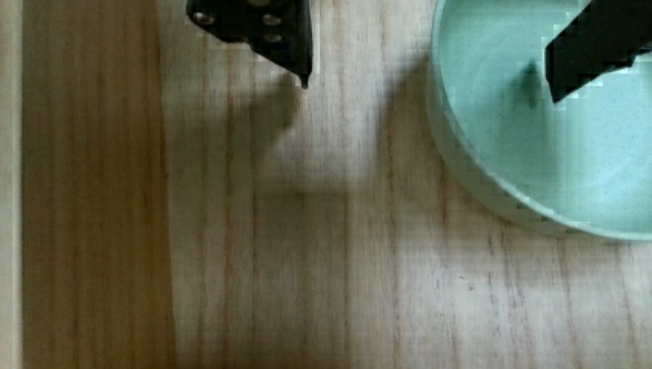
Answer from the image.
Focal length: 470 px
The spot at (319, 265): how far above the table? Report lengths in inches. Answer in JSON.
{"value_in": 0.0}
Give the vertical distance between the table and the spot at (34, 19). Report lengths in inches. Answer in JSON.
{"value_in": 3.2}
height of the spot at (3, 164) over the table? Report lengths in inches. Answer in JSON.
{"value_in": 3.4}
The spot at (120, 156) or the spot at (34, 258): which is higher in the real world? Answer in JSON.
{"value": "spot at (34, 258)"}
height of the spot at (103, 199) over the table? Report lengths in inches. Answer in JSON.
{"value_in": 1.9}
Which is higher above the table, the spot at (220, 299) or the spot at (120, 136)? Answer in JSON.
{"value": "spot at (120, 136)"}
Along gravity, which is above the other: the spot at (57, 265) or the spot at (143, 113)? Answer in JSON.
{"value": "spot at (57, 265)"}
